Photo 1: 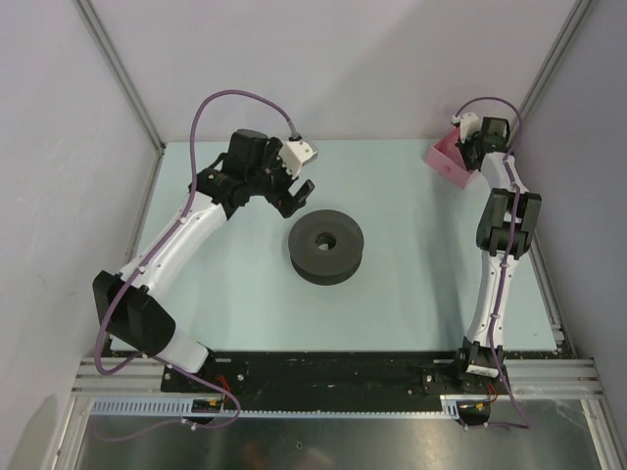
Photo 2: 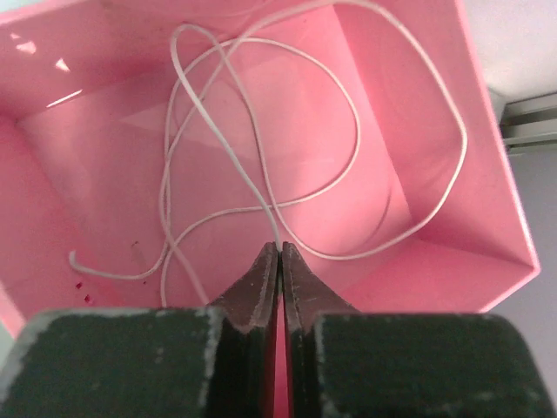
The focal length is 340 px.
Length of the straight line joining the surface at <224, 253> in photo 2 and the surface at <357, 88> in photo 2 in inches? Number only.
4.4
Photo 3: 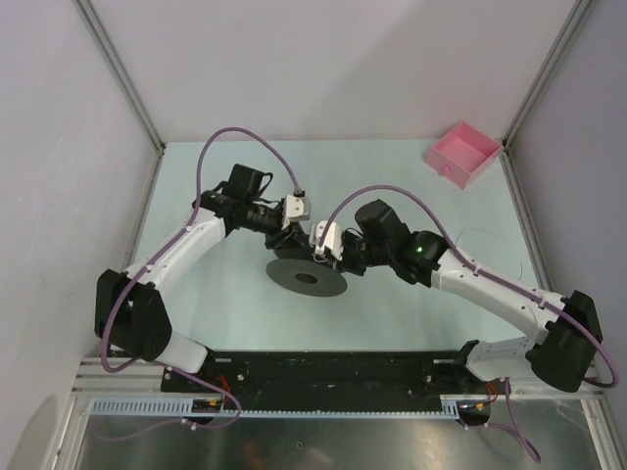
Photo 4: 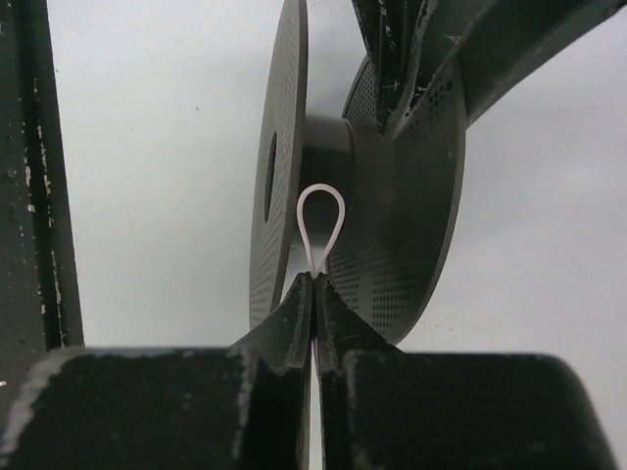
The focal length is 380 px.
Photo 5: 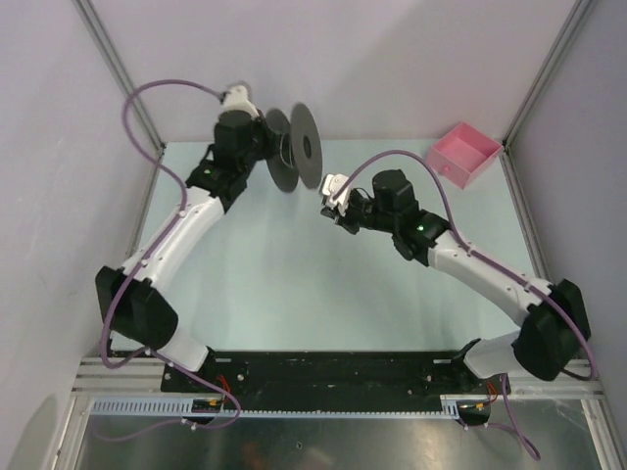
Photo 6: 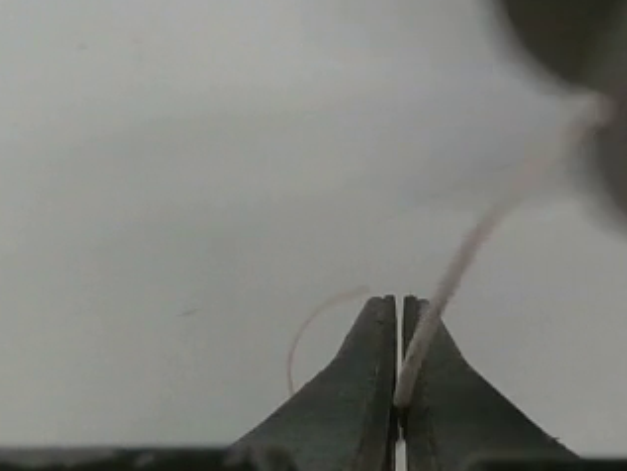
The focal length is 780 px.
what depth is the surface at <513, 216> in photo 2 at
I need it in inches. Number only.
5.5
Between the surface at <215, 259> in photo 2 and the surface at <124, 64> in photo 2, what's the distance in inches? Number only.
3.6
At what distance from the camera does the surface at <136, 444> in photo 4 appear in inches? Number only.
1.2
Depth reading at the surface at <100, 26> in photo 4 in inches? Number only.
12.0
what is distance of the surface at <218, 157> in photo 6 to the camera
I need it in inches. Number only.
16.6
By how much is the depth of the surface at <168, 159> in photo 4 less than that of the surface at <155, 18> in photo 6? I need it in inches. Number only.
5.0
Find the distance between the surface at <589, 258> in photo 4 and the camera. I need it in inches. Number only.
16.0
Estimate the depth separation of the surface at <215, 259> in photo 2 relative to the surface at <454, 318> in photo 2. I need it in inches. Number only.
5.0
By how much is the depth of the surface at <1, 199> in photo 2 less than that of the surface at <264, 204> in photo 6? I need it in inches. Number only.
12.7
